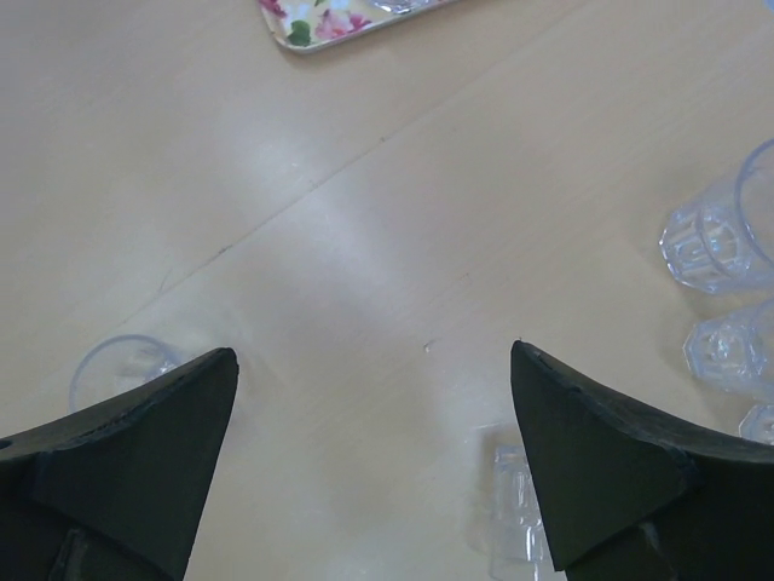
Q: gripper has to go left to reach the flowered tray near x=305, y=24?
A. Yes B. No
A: A.
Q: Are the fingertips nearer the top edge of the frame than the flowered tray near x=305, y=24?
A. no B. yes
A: A.
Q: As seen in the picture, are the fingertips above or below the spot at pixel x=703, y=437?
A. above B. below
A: A.
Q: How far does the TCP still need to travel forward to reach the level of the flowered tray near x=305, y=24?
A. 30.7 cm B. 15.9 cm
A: A.
